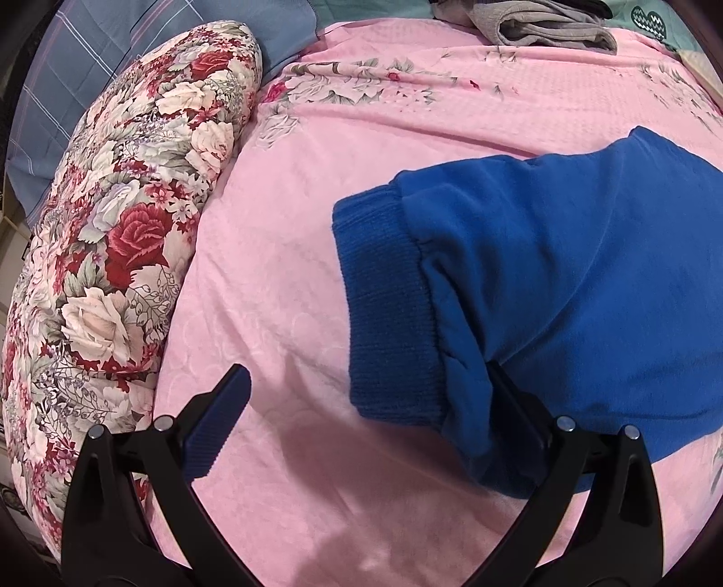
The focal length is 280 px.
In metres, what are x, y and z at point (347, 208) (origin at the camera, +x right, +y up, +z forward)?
(-0.006, 0.037, 0.125)

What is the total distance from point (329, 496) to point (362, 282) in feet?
0.343

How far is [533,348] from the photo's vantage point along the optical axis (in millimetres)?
93

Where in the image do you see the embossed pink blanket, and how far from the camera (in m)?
(280, 253), 0.191 m

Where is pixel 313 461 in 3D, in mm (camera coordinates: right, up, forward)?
(-24, -87, 119)

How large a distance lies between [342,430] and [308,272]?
0.322 ft

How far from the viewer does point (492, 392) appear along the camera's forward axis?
83mm

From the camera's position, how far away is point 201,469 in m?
0.063

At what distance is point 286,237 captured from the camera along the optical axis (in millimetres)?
196

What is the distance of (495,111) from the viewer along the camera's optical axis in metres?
0.182

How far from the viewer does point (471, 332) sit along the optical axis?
0.089 meters

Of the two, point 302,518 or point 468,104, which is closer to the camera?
point 302,518

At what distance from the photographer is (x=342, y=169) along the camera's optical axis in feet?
0.680

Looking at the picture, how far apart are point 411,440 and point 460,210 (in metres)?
0.099

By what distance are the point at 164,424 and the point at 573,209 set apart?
17.2cm

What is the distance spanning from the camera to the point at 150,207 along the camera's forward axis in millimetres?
186

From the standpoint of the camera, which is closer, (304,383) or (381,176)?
(304,383)

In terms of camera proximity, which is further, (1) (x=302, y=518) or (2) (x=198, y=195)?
(2) (x=198, y=195)
